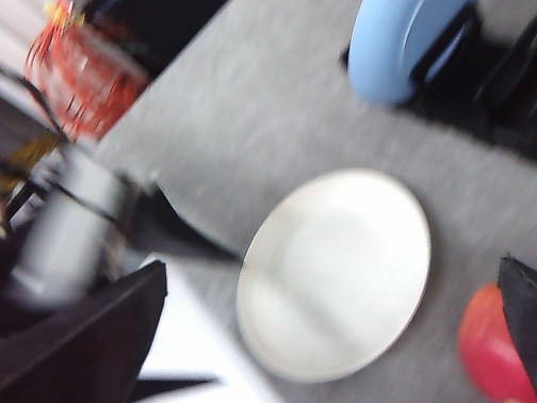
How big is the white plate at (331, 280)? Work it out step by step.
Actual size: about 20.4 cm
Opposite edges: (283, 376), (384, 175)
Size in pixels = sqrt((384 - 283)^2 + (376 - 175)^2) = 225 px
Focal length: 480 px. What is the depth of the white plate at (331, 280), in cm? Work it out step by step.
Depth = focal length * actual size / size in pixels = 480 * 20.4 / 225 = 43.5 cm
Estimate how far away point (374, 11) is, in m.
0.39
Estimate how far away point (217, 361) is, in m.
0.48
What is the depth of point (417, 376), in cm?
38.0
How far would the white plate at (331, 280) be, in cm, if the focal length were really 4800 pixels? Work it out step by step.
Depth = focal length * actual size / size in pixels = 4800 * 20.4 / 225 = 435.2 cm
